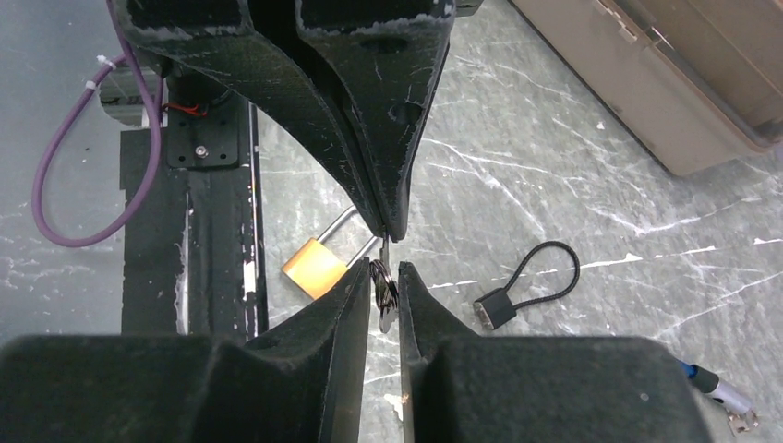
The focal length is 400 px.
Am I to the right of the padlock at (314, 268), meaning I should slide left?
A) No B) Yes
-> B)
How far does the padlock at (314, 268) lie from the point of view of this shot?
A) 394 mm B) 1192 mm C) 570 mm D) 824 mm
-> A)
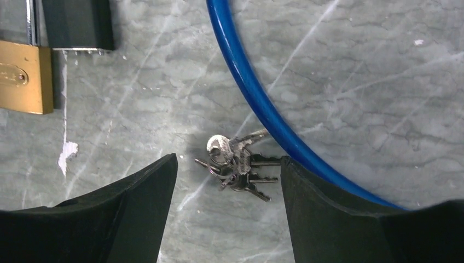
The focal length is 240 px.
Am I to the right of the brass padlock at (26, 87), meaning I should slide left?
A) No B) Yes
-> B)
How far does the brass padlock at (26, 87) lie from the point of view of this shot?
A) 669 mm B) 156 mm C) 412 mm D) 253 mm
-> B)
